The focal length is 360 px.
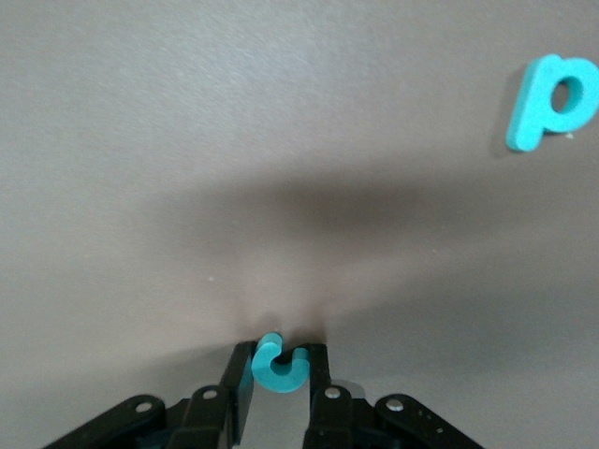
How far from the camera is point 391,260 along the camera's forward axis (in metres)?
0.145

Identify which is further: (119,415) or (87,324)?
(87,324)

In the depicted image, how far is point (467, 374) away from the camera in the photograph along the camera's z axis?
0.156 m

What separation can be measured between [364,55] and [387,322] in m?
0.104

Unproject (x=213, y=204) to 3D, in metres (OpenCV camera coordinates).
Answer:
(-0.034, -0.009, 0.141)

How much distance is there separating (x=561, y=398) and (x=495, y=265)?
0.235 feet

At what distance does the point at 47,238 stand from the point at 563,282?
210 millimetres

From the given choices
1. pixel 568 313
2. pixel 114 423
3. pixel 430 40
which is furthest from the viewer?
pixel 568 313

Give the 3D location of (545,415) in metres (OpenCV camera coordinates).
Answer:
(0.108, 0.084, 0.161)

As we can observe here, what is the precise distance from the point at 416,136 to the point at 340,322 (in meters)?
0.080

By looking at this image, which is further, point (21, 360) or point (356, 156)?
point (21, 360)

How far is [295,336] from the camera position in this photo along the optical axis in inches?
6.06

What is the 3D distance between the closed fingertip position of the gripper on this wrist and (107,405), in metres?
0.081

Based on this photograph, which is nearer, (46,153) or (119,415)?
(119,415)

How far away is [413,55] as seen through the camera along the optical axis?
126mm

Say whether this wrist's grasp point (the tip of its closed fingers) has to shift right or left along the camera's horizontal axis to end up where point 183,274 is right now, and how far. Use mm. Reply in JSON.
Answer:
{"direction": "left", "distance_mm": 38}

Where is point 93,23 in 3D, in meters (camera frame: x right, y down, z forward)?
(-0.073, -0.072, 0.126)

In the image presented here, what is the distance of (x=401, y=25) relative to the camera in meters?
0.124

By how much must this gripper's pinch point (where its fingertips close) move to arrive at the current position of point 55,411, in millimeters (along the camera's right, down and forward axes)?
(-103, 22, 1)

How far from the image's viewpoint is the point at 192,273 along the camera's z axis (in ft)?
0.485

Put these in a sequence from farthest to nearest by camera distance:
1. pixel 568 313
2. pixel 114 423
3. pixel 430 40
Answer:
pixel 568 313, pixel 430 40, pixel 114 423

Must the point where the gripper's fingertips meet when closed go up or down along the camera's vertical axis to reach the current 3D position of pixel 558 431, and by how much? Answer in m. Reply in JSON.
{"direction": "down", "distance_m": 0.029}

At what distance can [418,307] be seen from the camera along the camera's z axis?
149 millimetres

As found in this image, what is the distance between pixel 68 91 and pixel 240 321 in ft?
0.359

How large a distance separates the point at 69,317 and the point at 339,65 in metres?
0.150

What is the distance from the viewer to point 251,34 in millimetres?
126

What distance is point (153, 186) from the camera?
14.0 cm
